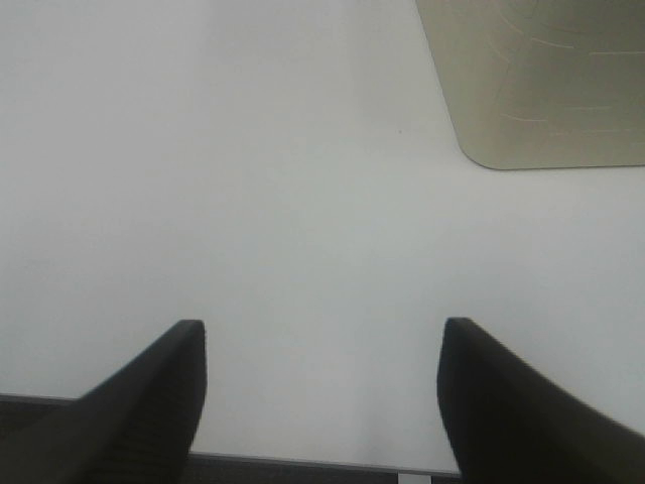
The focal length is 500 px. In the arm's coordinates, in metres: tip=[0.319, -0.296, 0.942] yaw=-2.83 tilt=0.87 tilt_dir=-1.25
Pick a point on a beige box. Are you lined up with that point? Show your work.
Beige box: at (544, 85)
Where the gripper would land if lowered straight down: (318, 447)
Error right in the picture ≈ 0.153 m
Error up in the picture ≈ 0.219 m
Picture right, in the arm's axes = (cos(yaw), sin(yaw)) = (cos(-2.83), sin(-2.83)) = (-0.952, -0.307)
Picture up, in the arm's axes = (-sin(yaw), cos(yaw)) = (0.307, -0.952)
Move = error right · picture right + error up · picture up = 0.153 · (-0.952, -0.307) + 0.219 · (0.307, -0.952) = (-0.078, -0.255) m
Goal = tip + move = (0.319, -0.296) + (-0.078, -0.255) = (0.241, -0.551) m
Distance to move = √((-0.078)² + (-0.255)²) = 0.267 m
Lined up (within 0.02 m)? 0.267 ≥ 0.02, so no
